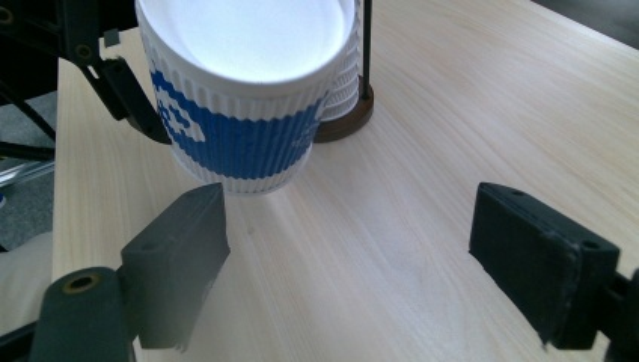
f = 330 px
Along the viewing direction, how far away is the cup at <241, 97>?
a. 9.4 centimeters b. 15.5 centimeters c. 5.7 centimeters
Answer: a
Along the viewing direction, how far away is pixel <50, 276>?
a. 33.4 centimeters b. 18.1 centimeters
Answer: a
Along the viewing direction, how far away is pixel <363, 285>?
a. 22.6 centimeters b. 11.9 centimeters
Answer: a
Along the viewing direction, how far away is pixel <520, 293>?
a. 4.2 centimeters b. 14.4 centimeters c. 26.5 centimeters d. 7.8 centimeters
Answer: d
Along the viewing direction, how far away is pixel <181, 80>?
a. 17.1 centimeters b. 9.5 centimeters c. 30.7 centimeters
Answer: b
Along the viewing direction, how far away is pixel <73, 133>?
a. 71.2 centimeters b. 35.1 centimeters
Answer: b
